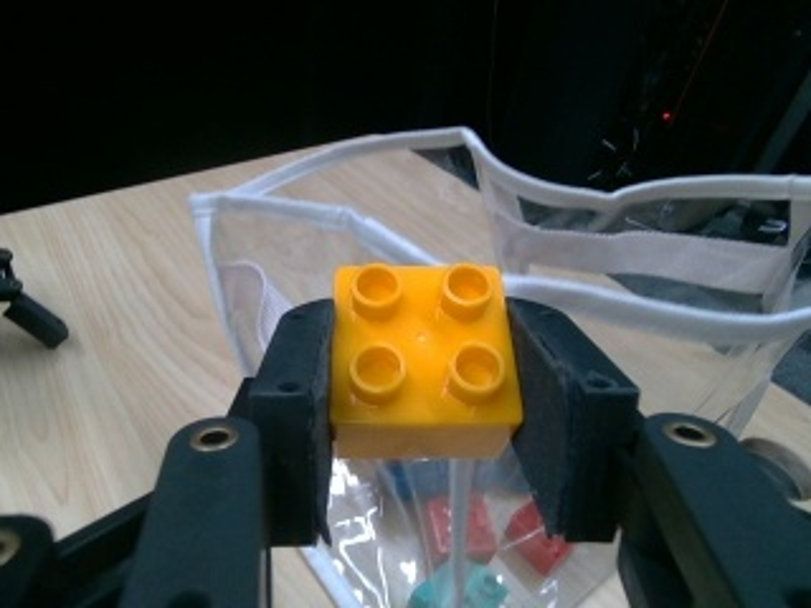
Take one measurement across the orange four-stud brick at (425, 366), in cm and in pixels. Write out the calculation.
Physical size ≈ 3.8 cm
Endpoints: (425, 267), (425, 457)
Size in pixels = 457 - 267 = 190 px
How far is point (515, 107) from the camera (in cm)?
163.1
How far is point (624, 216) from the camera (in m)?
0.275
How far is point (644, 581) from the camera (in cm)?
6.6
